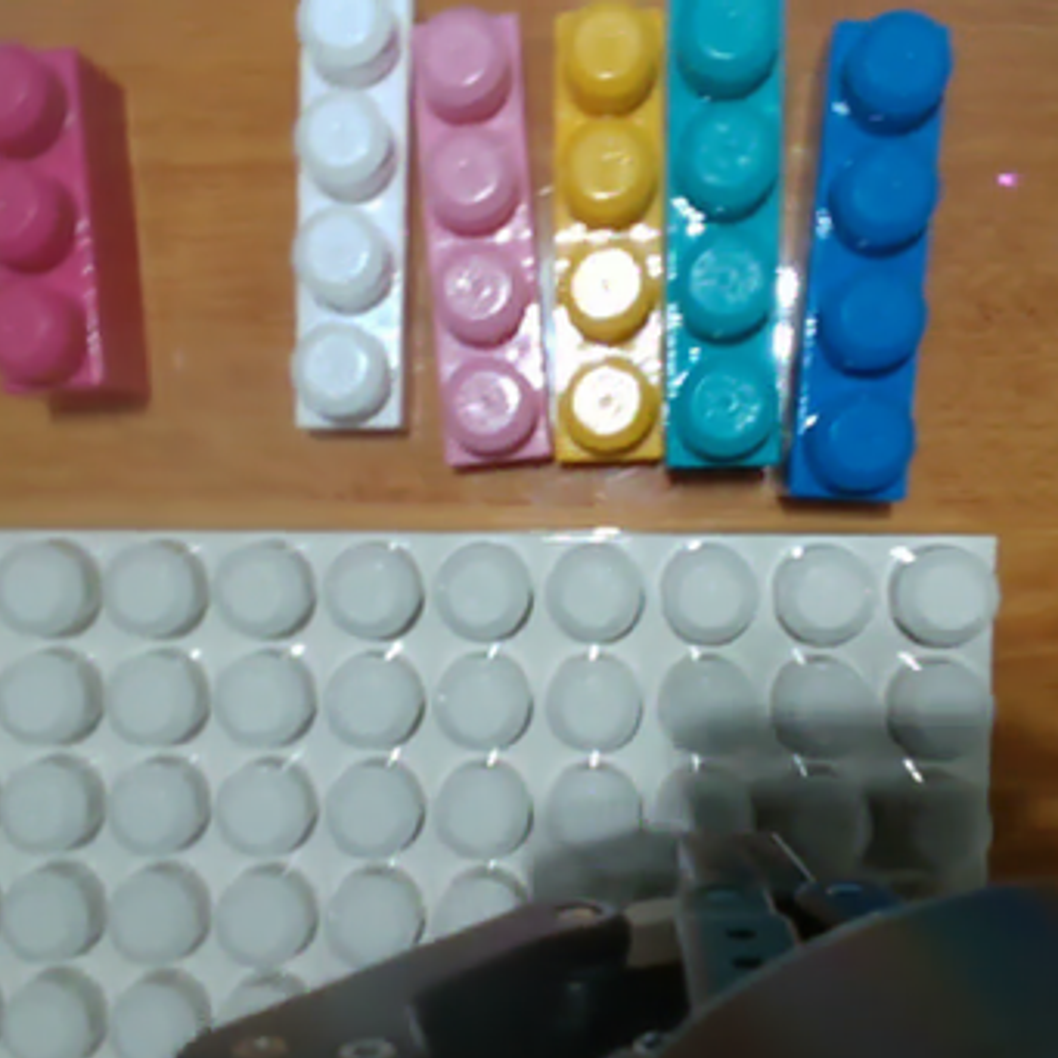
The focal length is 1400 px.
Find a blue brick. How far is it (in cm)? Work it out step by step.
Location: (888, 51)
Endpoints: (811, 251), (925, 262)
Size in the image = √((925 - 811)² + (262 - 251)²) = 115 px
Physical size ≈ 3.0 cm
Depth = focal length · physical size / size in the image = 1400 · 3.0 / 115 = 36.5 cm
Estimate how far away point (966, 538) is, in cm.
38.9
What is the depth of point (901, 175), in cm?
36.0
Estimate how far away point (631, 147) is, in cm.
38.5
